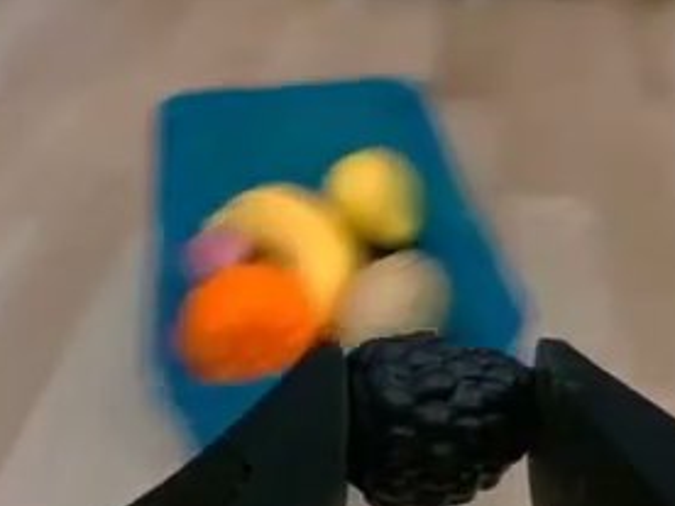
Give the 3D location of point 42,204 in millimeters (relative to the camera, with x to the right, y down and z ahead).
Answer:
(-155, -26, 422)

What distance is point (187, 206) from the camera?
14.57 inches

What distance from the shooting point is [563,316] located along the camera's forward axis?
0.348m

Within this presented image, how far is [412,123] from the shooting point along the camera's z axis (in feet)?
1.187

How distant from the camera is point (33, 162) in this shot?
453 millimetres

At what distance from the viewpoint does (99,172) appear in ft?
1.463

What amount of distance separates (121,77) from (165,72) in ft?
0.095

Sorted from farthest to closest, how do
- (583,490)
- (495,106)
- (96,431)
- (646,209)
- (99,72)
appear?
(99,72) → (495,106) → (646,209) → (96,431) → (583,490)

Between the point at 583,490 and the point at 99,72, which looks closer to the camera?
the point at 583,490

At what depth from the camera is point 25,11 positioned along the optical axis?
0.619 metres

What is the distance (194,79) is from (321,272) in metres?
0.254

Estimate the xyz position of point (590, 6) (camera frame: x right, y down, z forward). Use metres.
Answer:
(0.199, -0.194, 0.611)

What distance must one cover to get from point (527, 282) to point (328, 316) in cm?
10.7

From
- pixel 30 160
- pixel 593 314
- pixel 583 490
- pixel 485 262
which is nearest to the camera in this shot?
pixel 583 490

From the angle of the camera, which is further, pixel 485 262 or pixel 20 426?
pixel 20 426

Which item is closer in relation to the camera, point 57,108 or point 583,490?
point 583,490

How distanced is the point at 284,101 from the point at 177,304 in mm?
113

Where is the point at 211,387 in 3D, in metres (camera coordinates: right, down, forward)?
(-0.045, 0.048, 0.285)

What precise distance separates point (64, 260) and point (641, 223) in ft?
0.944

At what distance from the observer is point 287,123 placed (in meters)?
0.366

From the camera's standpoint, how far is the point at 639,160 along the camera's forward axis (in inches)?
17.51

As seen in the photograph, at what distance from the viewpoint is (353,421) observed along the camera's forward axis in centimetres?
9.6

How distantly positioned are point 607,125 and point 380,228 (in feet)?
0.669
